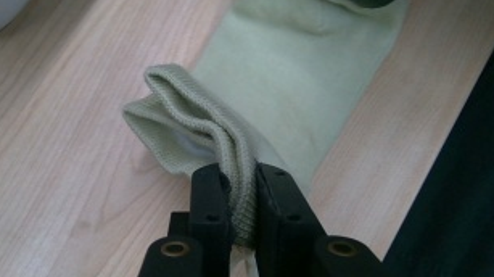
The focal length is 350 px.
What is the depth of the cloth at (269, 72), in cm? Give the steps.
True span ≈ 8.0 cm
Edges: (220, 25), (335, 136)
Span in the image = √((335 − 220)² + (136 − 25)²) = 160 px
Depth = focal length × true span ÷ span in the image = 350 × 8.0 ÷ 160 = 17.5 cm
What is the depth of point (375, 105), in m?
0.182
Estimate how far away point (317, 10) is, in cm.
17.6
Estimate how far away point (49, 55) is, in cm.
16.7
